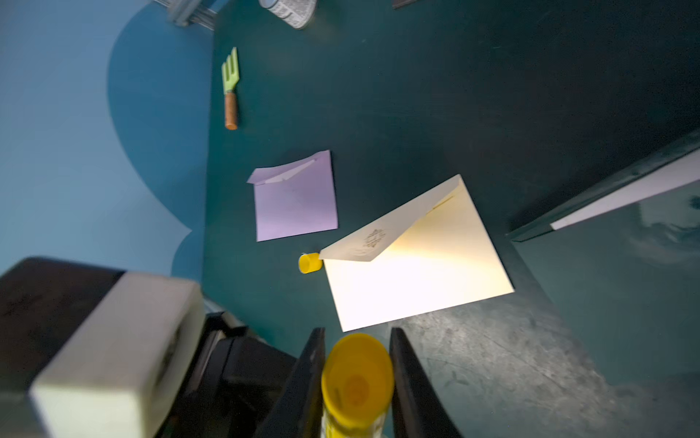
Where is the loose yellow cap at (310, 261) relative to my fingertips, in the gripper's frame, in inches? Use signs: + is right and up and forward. -2.6, -5.7, 9.0
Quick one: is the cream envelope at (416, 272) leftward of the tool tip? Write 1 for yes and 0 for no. 0
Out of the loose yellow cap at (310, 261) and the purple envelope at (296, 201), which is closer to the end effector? loose yellow cap
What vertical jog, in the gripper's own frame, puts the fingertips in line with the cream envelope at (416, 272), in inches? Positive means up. -3.9
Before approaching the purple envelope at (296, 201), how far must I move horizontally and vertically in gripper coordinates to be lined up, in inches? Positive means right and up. -3.9, -3.6
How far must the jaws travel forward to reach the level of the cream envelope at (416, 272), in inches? 6.1
